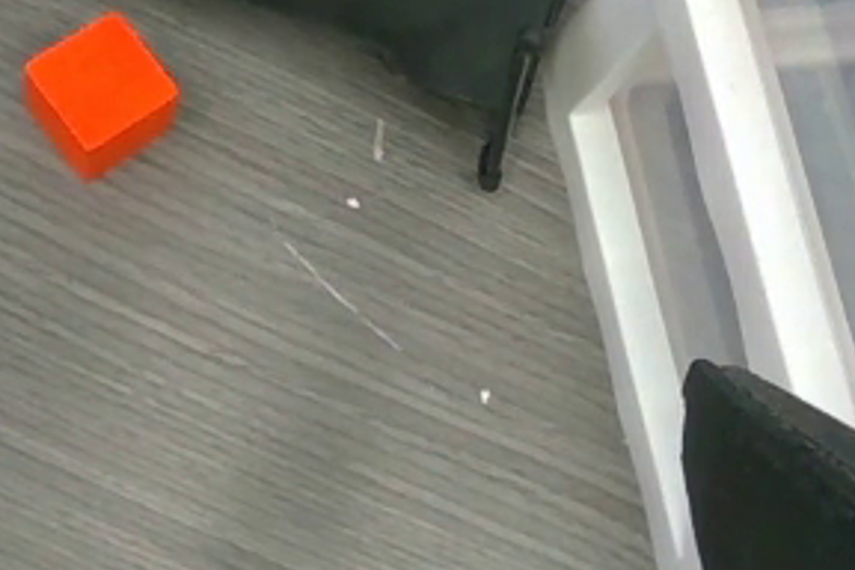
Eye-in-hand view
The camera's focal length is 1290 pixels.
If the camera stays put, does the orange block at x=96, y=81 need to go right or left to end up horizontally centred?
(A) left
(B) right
B
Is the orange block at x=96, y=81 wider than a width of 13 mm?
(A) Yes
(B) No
A
